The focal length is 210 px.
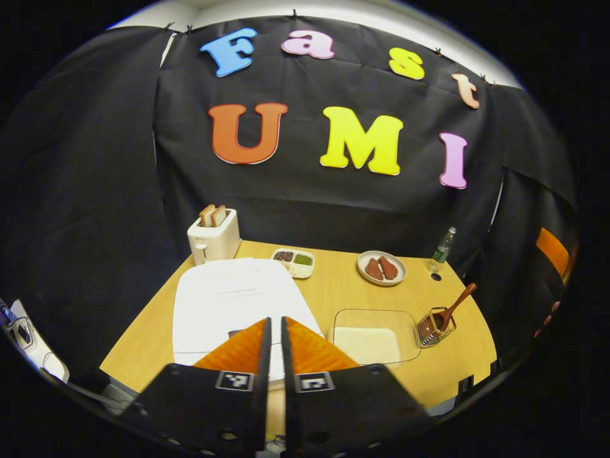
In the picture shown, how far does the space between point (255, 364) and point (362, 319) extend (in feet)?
1.492

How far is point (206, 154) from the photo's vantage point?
0.677 meters

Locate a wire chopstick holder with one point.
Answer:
(433, 326)

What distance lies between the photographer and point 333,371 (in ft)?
0.220

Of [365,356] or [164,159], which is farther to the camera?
[164,159]

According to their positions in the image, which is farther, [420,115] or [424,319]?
[420,115]

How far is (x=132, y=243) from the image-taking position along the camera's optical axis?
1.930 ft

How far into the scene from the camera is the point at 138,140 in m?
0.499

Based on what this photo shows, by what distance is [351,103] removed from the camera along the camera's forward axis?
2.009ft

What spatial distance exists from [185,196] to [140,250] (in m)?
0.332

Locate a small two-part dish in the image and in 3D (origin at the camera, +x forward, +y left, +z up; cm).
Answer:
(293, 259), at (67.7, 3.9, -11.8)

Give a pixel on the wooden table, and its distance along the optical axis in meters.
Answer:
[336,289], 0.564 meters

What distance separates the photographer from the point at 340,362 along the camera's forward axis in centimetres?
8.0

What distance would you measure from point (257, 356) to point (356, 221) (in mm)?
786

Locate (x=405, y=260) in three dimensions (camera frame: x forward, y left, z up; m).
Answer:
(0.746, -0.410, -0.142)

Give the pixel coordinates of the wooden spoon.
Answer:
(456, 304)

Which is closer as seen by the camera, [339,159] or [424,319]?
[424,319]

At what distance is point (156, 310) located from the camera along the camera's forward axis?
0.381 m

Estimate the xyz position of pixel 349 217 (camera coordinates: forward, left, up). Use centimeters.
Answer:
(81.8, -18.2, 5.5)

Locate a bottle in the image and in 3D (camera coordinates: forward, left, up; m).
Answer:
(443, 245), at (0.628, -0.520, -0.065)

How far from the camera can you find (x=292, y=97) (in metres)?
0.602

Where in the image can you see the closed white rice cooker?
[231, 296]

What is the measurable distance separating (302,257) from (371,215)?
35.8cm
